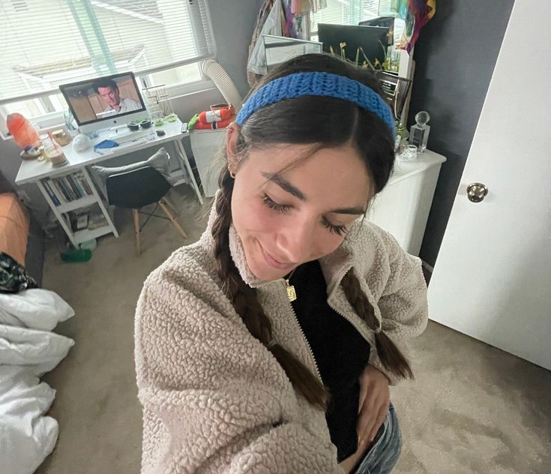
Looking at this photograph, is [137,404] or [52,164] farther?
[52,164]

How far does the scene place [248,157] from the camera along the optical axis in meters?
0.50

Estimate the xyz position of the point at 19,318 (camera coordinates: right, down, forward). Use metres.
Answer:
(-1.22, 0.39, 1.54)

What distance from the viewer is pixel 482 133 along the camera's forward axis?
3.36ft

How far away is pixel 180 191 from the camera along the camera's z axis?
304cm

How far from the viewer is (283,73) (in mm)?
512

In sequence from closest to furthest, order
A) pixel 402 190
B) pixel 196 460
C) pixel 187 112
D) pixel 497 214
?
pixel 196 460 < pixel 497 214 < pixel 402 190 < pixel 187 112

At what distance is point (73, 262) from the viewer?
2.37 m

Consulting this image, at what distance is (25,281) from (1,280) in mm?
123

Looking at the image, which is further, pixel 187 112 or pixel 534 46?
pixel 187 112

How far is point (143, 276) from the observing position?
2189 millimetres

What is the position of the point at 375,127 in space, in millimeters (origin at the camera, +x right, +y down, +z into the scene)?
(152, -168, 493)

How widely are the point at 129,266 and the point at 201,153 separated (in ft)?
3.47

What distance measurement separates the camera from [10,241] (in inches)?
75.2

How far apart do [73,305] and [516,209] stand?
2344 mm

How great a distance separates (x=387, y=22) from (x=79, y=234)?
2.47 metres

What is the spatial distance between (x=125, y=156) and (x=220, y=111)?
1042 millimetres

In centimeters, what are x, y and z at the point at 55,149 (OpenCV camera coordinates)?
(-154, -61, 225)

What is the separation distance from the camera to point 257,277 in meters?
0.54

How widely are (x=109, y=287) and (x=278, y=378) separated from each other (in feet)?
6.49

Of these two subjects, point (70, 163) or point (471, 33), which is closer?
point (471, 33)

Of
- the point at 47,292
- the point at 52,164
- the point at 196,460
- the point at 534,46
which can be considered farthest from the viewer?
the point at 52,164

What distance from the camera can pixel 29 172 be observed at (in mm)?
2139
